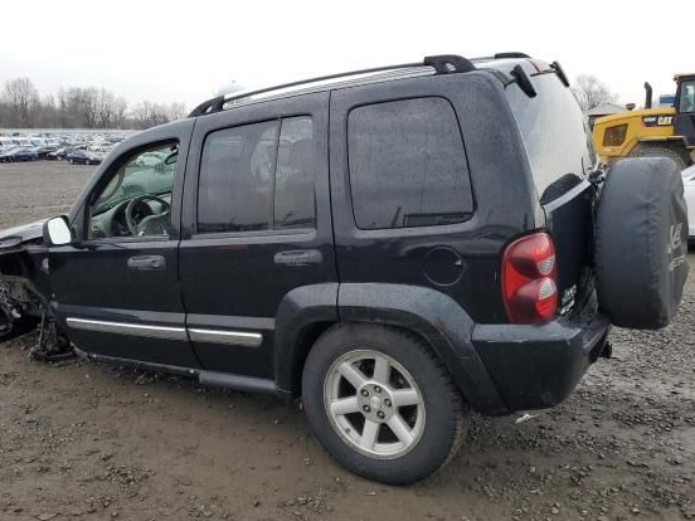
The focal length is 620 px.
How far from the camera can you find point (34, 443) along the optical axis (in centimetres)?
349

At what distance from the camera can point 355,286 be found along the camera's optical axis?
9.21 ft

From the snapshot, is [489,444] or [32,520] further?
[489,444]

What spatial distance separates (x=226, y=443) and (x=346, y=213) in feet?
5.07

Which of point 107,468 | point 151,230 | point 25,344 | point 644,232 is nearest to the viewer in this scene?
point 644,232

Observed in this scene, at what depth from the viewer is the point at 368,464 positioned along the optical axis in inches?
117

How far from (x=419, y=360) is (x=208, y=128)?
1735mm

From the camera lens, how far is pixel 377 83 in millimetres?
2841

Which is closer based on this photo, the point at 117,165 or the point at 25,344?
the point at 117,165

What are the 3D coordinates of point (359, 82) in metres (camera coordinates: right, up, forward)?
(0.06, 0.84, 2.93)

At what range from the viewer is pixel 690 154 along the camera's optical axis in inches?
561

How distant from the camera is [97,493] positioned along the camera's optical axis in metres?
2.97

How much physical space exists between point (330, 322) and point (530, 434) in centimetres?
134

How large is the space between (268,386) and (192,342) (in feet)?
1.83

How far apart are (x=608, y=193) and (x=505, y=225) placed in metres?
0.61

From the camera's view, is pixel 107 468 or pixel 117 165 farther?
pixel 117 165

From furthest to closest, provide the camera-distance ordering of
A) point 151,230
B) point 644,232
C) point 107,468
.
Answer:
point 151,230 → point 107,468 → point 644,232

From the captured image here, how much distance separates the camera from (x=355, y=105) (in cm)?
287

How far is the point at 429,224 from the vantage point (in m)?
2.64

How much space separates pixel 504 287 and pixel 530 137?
0.66 metres

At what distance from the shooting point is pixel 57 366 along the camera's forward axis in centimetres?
468

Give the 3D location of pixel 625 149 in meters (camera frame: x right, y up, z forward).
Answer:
(6.60, 2.65, 14.95)

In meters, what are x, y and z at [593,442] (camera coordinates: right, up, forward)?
(1.31, -0.97, 3.30)
